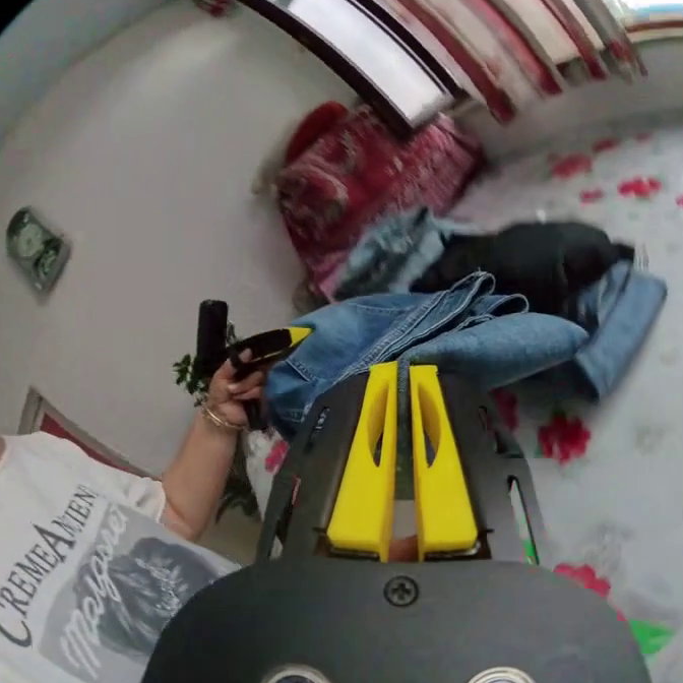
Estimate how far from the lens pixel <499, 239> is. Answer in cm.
I'd estimate 41.5 cm.
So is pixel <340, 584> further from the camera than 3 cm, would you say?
yes
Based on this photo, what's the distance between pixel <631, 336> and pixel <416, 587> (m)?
Estimated: 0.457 m.
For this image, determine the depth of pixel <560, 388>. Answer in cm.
36.0 cm, roughly.
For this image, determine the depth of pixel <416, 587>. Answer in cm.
Roughly 3.9 cm.
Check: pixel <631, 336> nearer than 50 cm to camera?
yes
